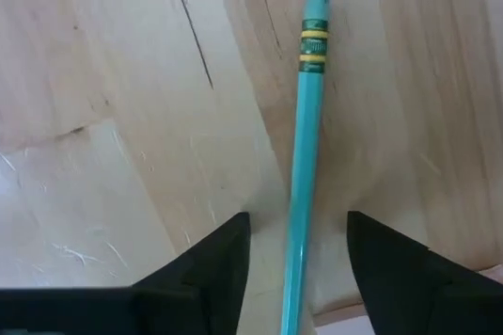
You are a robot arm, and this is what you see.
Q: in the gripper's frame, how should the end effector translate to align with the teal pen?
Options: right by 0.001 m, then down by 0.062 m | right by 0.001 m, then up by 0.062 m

right by 0.001 m, then up by 0.062 m

